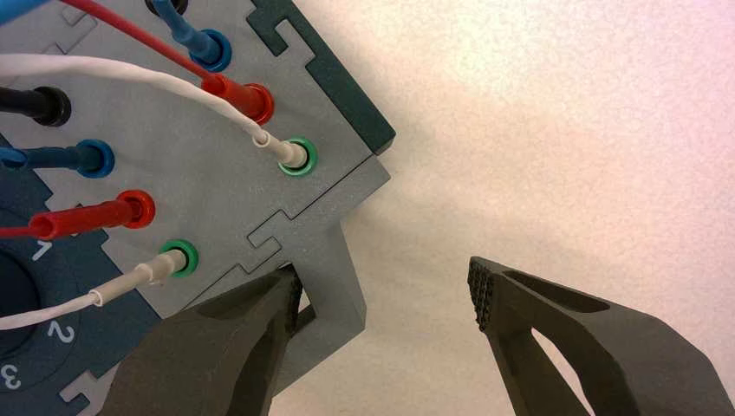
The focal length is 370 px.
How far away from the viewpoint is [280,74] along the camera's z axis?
0.411 ft

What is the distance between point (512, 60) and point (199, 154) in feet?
0.540

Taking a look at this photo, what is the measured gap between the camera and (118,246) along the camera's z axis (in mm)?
134

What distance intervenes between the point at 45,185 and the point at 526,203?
0.719ft

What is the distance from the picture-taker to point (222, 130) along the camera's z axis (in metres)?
0.128

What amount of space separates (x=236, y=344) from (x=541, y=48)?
0.667 feet

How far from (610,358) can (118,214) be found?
14.0 centimetres

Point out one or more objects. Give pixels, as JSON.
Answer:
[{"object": "wire sockets", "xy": [297, 155]}]

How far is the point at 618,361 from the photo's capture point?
2.82 inches

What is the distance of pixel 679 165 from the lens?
200mm

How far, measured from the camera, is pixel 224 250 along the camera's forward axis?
0.133 metres

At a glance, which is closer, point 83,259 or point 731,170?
point 83,259

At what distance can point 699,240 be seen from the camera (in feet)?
0.670

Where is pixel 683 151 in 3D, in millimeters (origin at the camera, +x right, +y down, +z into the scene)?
(173, -30, 199)

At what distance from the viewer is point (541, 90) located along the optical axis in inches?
7.81

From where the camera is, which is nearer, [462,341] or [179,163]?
[179,163]

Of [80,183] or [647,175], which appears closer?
[80,183]

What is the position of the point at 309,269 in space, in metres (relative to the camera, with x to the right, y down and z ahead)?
(-0.020, 0.023, 0.132)
